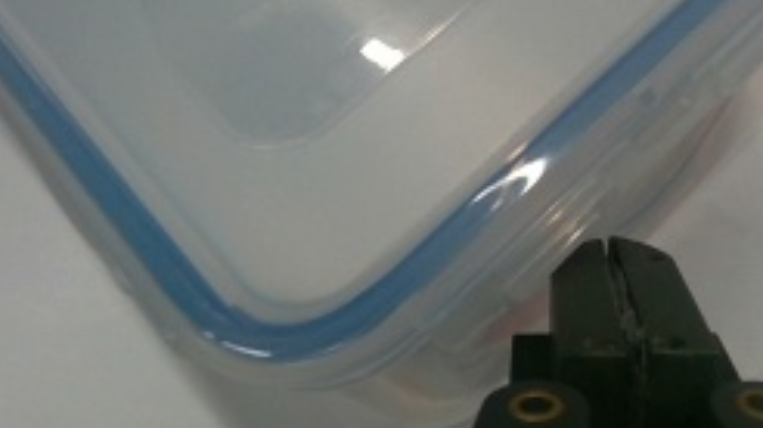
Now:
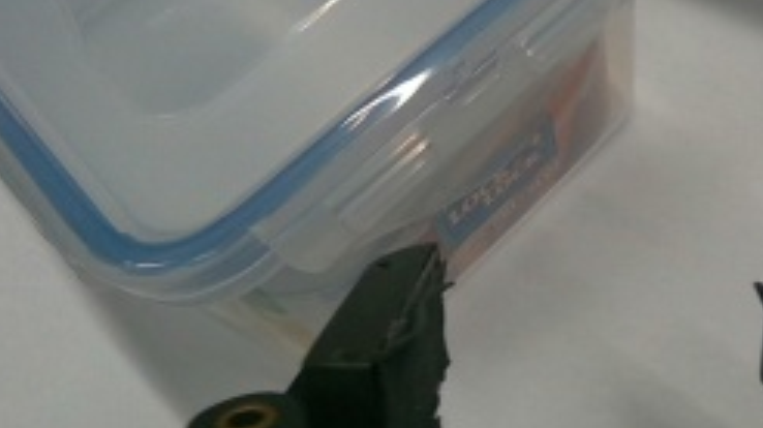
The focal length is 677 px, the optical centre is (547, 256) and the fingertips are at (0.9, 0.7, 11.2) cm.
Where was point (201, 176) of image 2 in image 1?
[319, 229]
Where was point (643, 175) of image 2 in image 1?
out of view
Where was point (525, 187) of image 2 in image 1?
[657, 210]
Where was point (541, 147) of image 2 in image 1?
[682, 170]
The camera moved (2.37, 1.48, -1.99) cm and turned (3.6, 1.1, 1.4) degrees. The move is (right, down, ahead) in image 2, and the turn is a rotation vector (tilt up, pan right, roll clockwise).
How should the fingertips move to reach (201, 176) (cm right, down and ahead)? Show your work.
Same point in image 1: (319, 229)
Lens distortion: small
With the camera's turn undone = (319, 229) rotated by (-3.6, -1.1, -1.4) degrees = (304, 277)
Disparity in x = 304 - 201 = 103 px
Pixels from centre = 304 - 547 = -243 px
Depth = (focal length * move right - pixels from centre * move ahead) / disparity = (677 * 2.37 - (-243) * (-1.99)) / 103 = (1604.49 - 483.57) / 103 = 1120.92 / 103 = 10.9 cm
Right of the camera = (x - centre x) * depth / focal length = (201 - 547) * 10.9 / 677 = -5.6 cm
Down from the camera = (y - centre y) * depth / focal length = (176 - 256) * 10.9 / 677 = -1.3 cm
Offset = (right, down, depth) - fingertips = (-5.6, -1.3, 10.9) - (0.9, 0.7, 11.2) = (-6.5, -2.0, -0.3) cm
Between the fingers? no
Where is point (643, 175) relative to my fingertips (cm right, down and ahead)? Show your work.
Same point in image 1: out of view, so can't triangulate
Estimated depth: about 17.5 cm
Right of the camera = (x - centre x) * depth / focal length = (643 - 547) * 17.5 / 677 = 2.5 cm
Down from the camera = (y - centre y) * depth / focal length = (175 - 256) * 17.5 / 677 = -2.1 cm
Offset = (right, down, depth) - fingertips = (2.5, -2.1, 17.5) - (0.9, 0.7, 11.2) = (1.6, -2.8, 6.3) cm
Between the fingers? no
